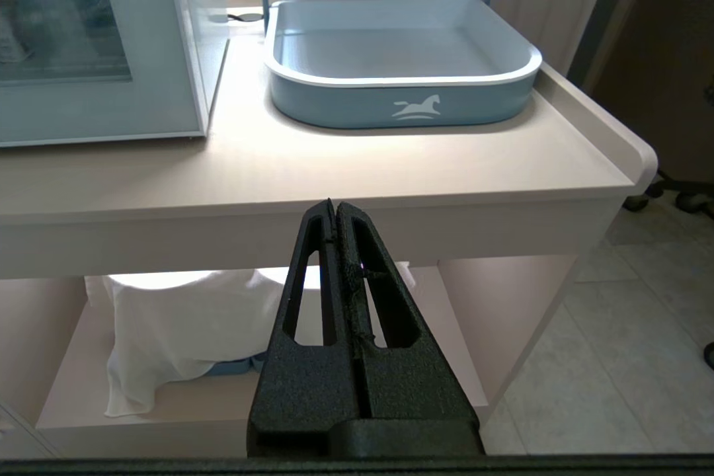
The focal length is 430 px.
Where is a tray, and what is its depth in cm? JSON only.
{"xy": [381, 63], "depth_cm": 65.1}
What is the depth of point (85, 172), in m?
0.455
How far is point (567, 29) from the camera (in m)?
0.978
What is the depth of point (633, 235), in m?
1.607
